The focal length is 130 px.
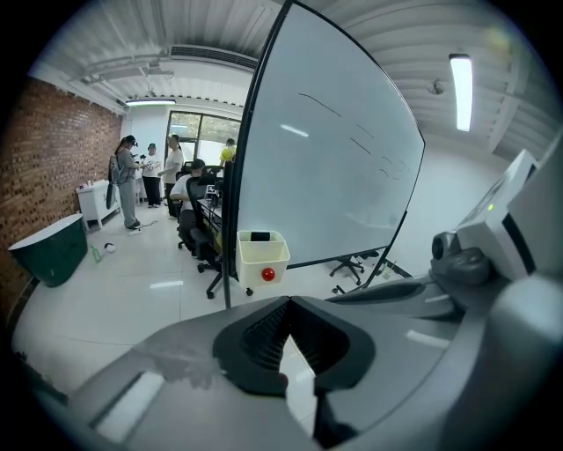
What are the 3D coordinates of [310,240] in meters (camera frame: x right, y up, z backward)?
(0.098, -0.052, -0.467)

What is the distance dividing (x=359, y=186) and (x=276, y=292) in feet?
4.339

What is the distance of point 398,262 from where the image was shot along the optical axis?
6.019ft

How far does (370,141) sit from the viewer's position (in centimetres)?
38.3

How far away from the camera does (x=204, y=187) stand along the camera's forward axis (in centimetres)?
106.1

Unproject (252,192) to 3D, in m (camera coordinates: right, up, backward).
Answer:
(-0.073, 0.081, -0.315)

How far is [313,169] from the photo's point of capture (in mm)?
352

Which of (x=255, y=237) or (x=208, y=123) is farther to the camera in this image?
(x=208, y=123)

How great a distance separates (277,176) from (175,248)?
6.450ft

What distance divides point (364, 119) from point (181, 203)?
200.8 cm

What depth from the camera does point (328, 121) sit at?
0.985ft

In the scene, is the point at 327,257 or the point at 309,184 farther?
the point at 327,257

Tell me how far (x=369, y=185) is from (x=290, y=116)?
406 mm

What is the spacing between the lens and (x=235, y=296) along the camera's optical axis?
1.178 m

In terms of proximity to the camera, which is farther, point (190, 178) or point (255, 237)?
point (190, 178)

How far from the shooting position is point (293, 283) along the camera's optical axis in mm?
1530

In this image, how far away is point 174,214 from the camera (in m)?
2.256

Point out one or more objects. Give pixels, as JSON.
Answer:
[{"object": "box", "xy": [261, 258]}]
